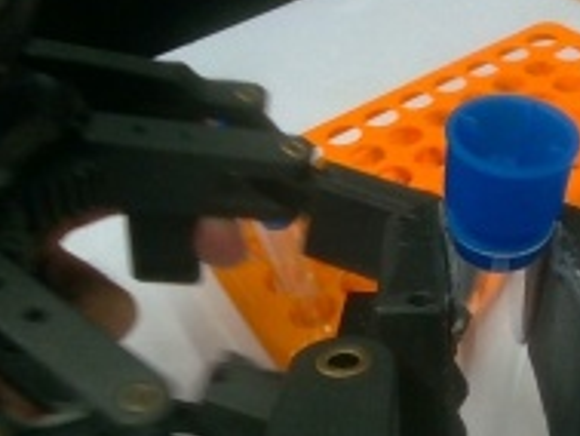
(1) Length of the straight line joining point [449, 93] and point [81, 244] (mm)? Tell me briefly.
Solution: Straight line: 219 millimeters.
(2) Is point [1, 379] nearer to the camera than point [62, 56], or the other way round? Tell me briefly.
Solution: Point [1, 379] is closer to the camera.
(3) camera to point [81, 244] distance pls
Use mm. Tell me briefly.
Solution: It's about 399 millimeters away.
(4) Tell me which of point [492, 26] and point [391, 139] sits nearer to the lens. Tell me briefly.
Solution: That would be point [391, 139].
(5) I need the actual distance from point [62, 56] to point [492, 26], not the on-screen one. Use mm. Tell me briefly.
Solution: They're about 389 millimeters apart.
(6) What's the distance between point [391, 139] and point [1, 379] (mm)? Tell me briefly.
Solution: Around 236 millimeters, point to point.
